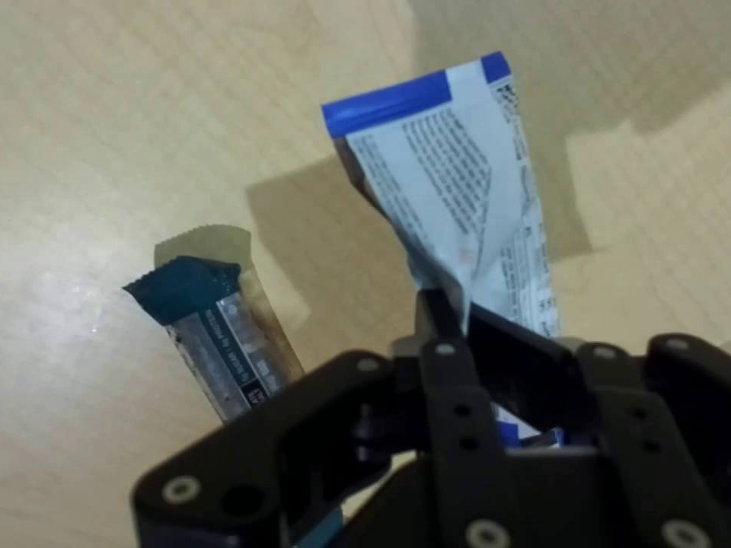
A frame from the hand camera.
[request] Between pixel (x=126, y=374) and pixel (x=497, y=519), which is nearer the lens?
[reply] pixel (x=497, y=519)
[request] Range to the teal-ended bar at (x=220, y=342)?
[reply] 0.236 m
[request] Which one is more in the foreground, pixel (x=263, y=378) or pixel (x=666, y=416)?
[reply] pixel (x=666, y=416)
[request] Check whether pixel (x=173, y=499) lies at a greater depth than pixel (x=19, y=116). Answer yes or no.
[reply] no
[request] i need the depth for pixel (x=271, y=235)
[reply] 0.243 m
